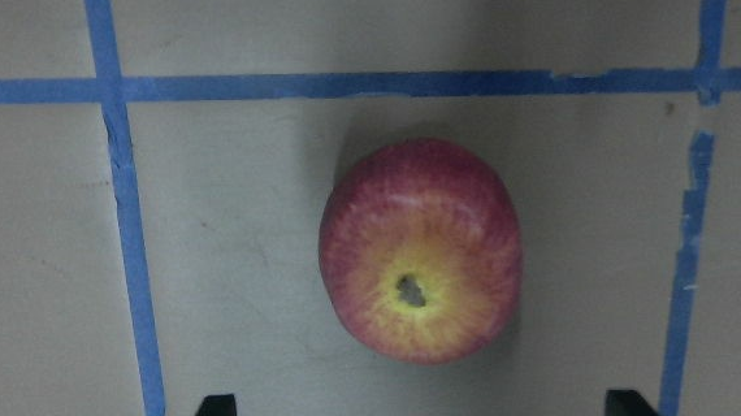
How much approach distance remains between the fingertips and the red apple? Give it in millimeters. Digits only.
Answer:
39
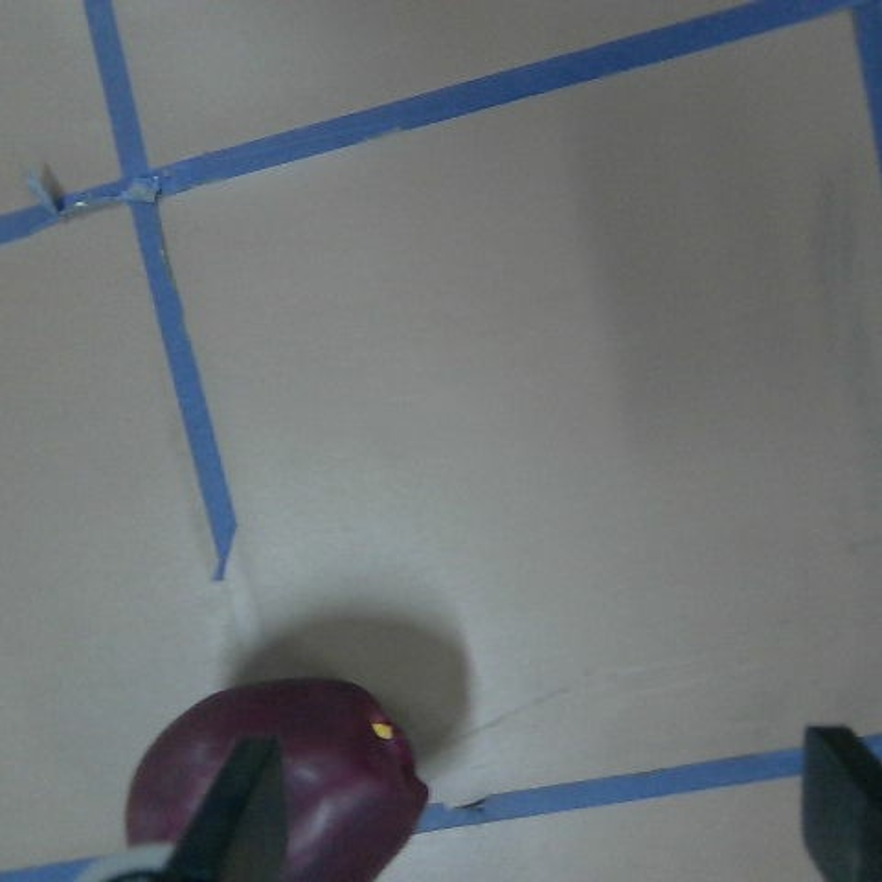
How much approach distance remains between the fingertips and the maroon apple at (335, 780)? Give it in millimeters. Digits only.
Answer:
95
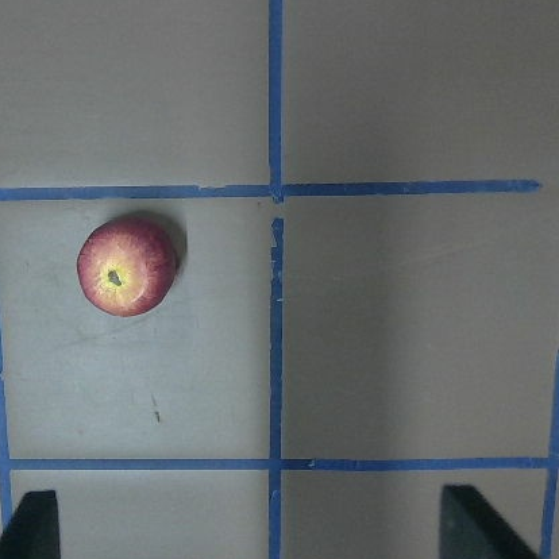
How much approach distance remains between the fingertips and the maroon apple? Give it in millimeters. Digits only.
Answer:
305
